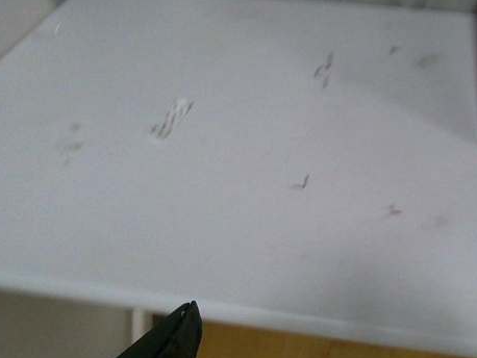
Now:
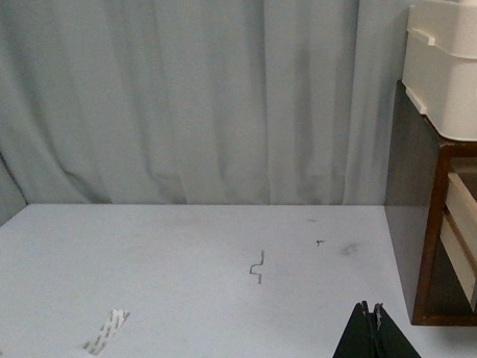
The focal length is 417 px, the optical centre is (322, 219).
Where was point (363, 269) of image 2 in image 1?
[440, 84]
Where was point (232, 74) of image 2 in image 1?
out of view
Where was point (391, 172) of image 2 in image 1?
out of view
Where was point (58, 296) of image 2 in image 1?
[124, 79]
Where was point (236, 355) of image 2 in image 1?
[298, 154]
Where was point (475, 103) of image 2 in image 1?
out of view
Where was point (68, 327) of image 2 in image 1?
[135, 110]
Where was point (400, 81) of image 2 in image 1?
out of view
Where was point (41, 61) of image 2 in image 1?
out of view
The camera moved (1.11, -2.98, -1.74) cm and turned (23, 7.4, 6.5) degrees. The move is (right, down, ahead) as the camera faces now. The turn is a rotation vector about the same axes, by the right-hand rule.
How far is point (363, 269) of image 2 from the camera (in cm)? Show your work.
In image 1: (440, 84)
Lens distortion: small
Corrected for the turn = (440, 84) rotated by (-23, -7.4, -6.5) degrees = (373, 248)
Parallax in y = 248 - 269 = -21 px
Pixels from centre = 248 - 219 = 29 px
Depth = (focal length * move down - pixels from centre * move ahead) / parallax = (417 * (-2.98) - 29 * (-1.74)) / (-21) = (-1242.66 - (-50.46)) / (-21) = -1192.2 / (-21) = 56.8 cm
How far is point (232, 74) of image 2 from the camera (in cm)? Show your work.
In image 1: out of view, so can't triangulate
Estimated depth: about 56.3 cm
